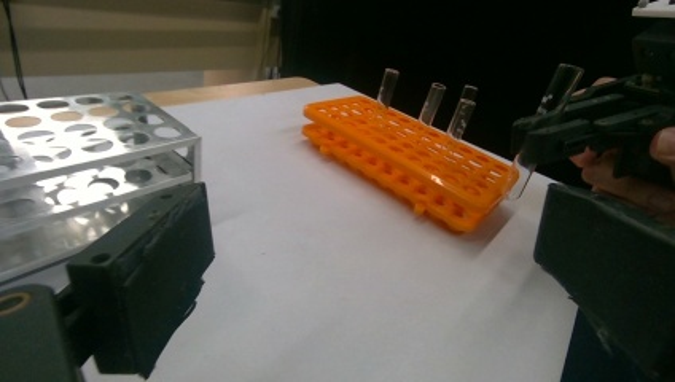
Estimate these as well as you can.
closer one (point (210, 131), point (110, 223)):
point (110, 223)
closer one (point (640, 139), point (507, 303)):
point (640, 139)
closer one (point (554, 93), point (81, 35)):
point (554, 93)
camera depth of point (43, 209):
20 cm
